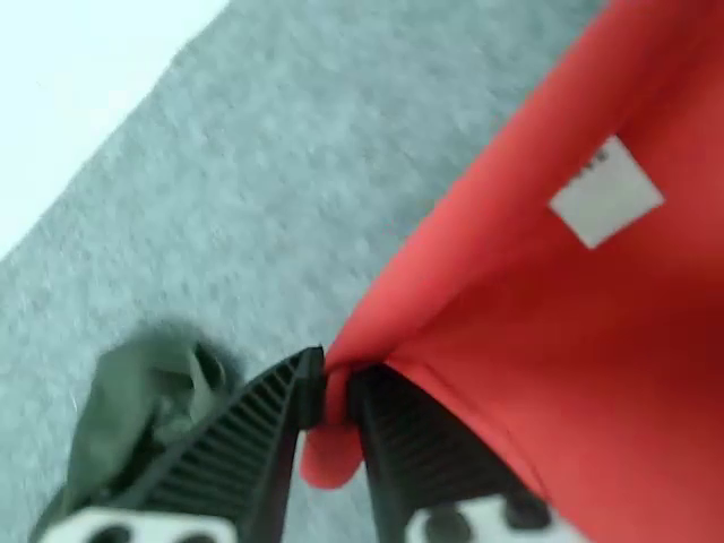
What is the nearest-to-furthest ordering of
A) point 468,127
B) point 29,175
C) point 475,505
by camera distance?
point 475,505, point 468,127, point 29,175

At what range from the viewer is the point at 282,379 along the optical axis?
4.59 inches

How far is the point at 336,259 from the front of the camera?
8.30 inches

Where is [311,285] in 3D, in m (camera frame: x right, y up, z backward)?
(-0.017, -0.008, -0.214)

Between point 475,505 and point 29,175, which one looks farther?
point 29,175

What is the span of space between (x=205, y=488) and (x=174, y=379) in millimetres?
144

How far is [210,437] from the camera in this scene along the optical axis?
9.4 cm

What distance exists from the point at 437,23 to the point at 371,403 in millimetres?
158

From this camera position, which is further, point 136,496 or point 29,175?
point 29,175

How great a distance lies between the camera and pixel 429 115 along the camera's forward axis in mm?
201

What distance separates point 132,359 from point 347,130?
5.24 inches

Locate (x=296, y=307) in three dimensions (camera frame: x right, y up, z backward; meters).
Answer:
(-0.023, -0.017, -0.215)

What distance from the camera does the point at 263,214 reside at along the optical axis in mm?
223

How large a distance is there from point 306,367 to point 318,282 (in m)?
0.09

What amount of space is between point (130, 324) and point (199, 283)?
0.04 meters

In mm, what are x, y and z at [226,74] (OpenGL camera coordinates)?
(-56, 86, -232)

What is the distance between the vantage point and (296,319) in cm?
21.5

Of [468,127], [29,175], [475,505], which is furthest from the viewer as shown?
[29,175]

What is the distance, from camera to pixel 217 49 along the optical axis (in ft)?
0.77

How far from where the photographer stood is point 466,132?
19.6cm

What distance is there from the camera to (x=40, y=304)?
0.26 meters

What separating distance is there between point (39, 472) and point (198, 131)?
0.19 metres

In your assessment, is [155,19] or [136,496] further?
[155,19]
